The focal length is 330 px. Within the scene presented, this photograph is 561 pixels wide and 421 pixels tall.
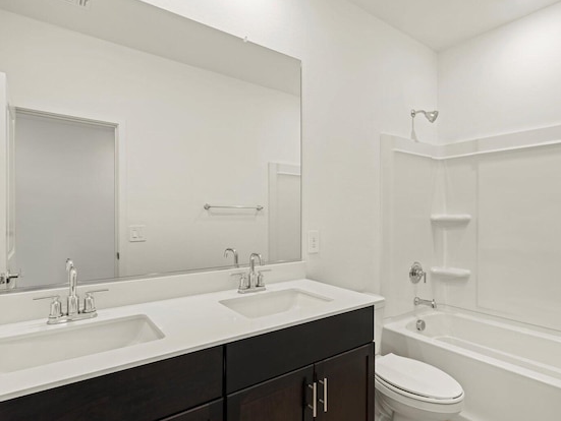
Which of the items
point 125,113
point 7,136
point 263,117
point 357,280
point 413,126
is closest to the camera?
point 7,136

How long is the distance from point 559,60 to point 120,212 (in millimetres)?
2799

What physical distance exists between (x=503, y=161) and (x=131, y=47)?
2497 millimetres

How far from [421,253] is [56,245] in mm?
2389

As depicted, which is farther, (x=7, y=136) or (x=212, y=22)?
(x=212, y=22)

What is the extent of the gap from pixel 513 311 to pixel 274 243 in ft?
6.08

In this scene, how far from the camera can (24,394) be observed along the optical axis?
71 cm

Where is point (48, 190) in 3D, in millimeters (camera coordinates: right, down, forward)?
(-854, -72, 1221)

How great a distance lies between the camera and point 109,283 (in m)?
1.32

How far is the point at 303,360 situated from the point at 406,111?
208 cm

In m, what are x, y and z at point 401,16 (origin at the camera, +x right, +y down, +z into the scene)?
(0.84, -1.34, 2.36)

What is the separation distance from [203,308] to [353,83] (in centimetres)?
170

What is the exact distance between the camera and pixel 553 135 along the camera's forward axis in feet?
7.27

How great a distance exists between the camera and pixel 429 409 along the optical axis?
155 cm

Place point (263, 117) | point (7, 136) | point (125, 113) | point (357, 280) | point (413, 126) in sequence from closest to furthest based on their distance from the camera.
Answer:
point (7, 136) < point (125, 113) < point (263, 117) < point (357, 280) < point (413, 126)

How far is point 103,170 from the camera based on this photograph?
1338mm

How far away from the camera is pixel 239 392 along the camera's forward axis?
1.04 m

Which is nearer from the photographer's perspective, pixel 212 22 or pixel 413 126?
pixel 212 22

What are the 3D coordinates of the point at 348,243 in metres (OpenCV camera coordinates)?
(0.44, 0.21, 2.15)

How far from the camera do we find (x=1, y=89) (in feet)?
3.76

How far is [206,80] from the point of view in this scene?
165 centimetres

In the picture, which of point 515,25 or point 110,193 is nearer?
point 110,193

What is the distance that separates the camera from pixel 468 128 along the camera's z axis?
8.77 ft
